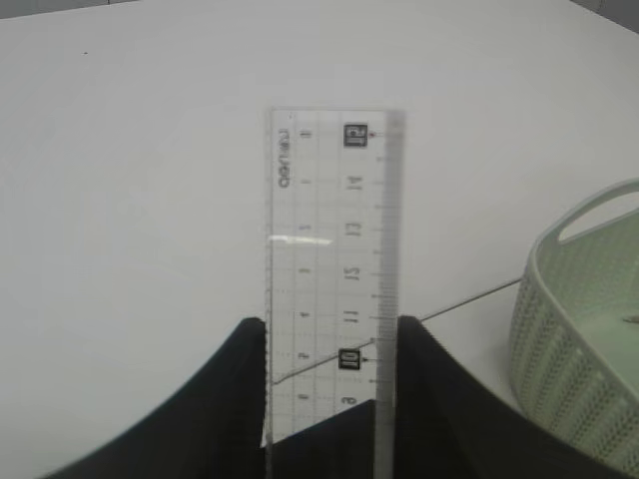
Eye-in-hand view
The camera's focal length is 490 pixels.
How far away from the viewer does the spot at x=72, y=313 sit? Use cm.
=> 30.0
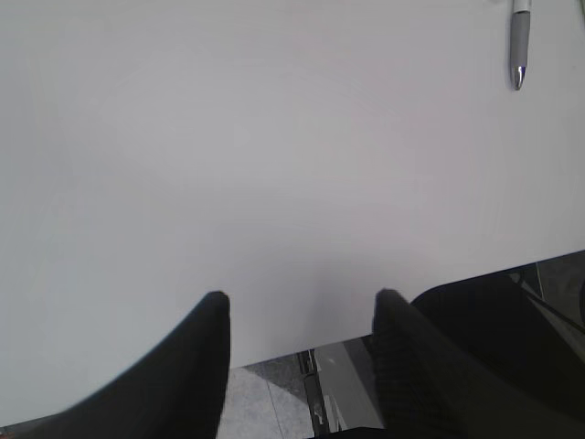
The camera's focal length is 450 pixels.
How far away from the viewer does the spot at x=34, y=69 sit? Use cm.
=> 32.4
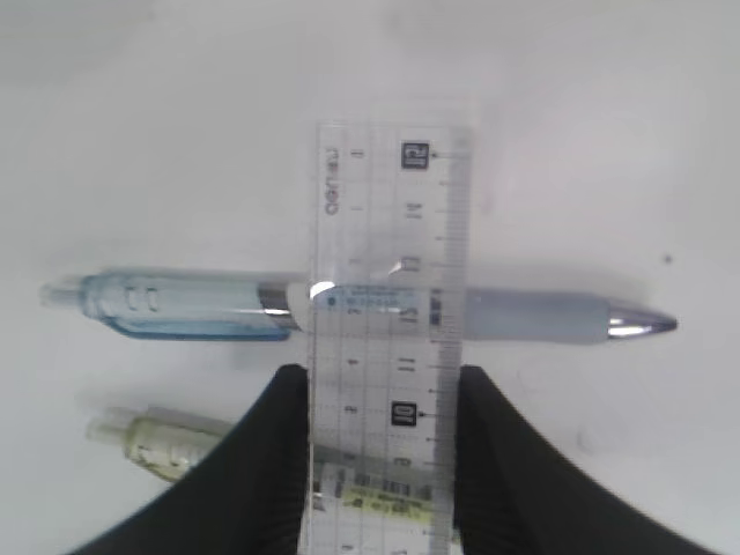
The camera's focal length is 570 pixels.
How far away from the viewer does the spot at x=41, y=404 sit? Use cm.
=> 15.2
